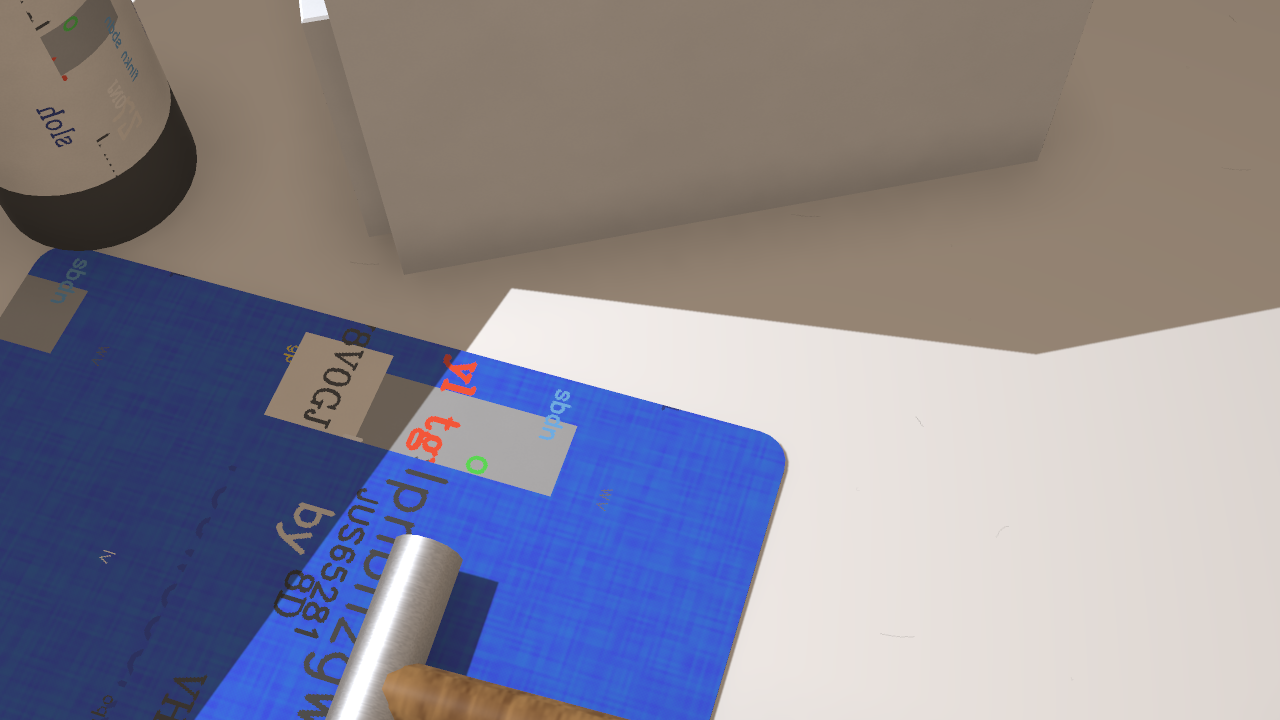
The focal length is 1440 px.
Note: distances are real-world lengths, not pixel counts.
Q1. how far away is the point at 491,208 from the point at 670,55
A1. roughly 0.106 meters

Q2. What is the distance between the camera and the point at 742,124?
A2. roughly 0.582 meters

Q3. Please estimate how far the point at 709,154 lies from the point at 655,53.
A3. roughly 0.069 meters

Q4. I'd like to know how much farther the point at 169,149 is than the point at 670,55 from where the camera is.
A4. roughly 0.083 meters

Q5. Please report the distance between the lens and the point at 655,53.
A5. roughly 0.535 meters

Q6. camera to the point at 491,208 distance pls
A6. roughly 0.595 meters

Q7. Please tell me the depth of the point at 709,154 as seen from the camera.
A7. roughly 0.594 meters

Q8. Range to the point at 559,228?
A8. roughly 0.617 meters

